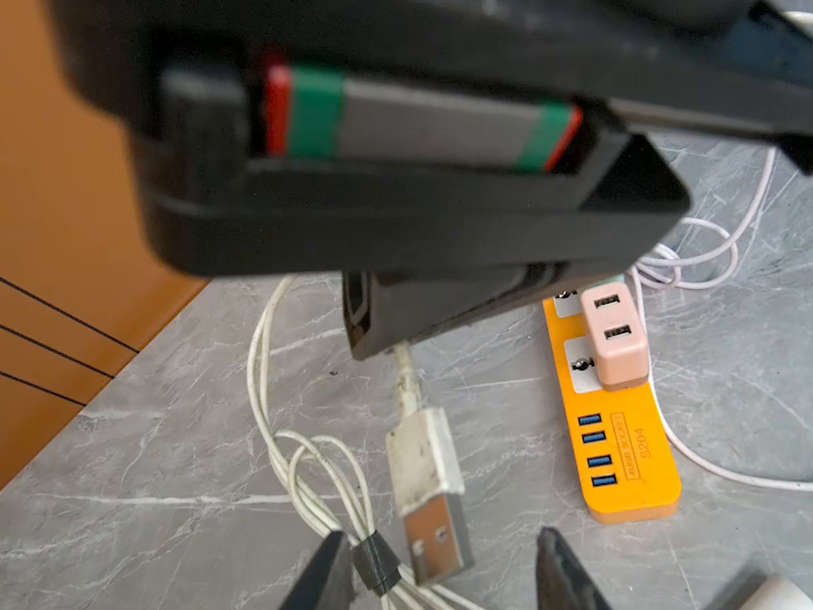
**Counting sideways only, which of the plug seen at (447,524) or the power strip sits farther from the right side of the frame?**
The plug

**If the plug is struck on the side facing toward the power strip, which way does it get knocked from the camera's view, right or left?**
Left

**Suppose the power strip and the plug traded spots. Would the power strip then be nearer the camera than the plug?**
Yes

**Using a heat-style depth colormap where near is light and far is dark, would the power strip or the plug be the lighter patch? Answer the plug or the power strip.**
The plug

